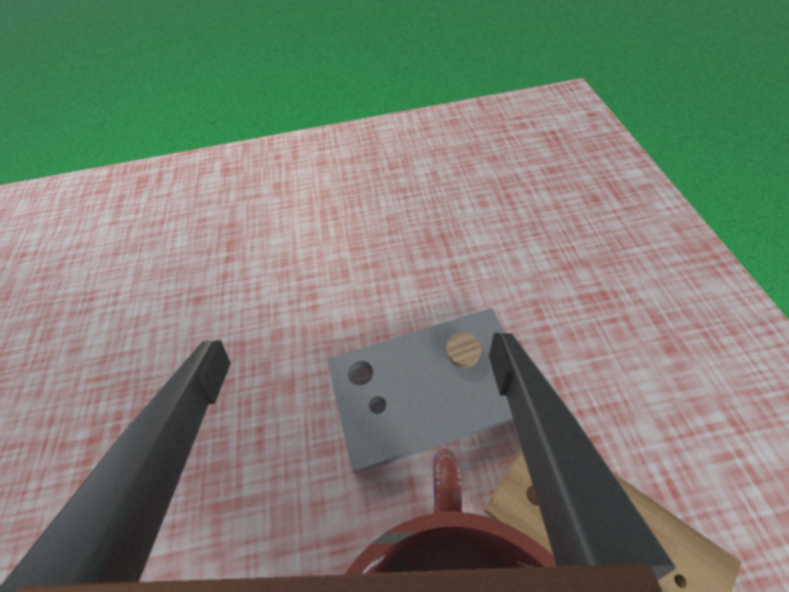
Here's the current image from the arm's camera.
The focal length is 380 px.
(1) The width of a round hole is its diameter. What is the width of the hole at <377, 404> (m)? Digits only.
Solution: 0.012
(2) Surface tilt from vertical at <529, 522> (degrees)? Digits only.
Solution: 90
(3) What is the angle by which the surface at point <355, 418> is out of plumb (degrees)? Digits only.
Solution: 90
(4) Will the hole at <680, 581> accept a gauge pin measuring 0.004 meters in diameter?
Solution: Yes.
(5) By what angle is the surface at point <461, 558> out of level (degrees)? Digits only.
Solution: 0
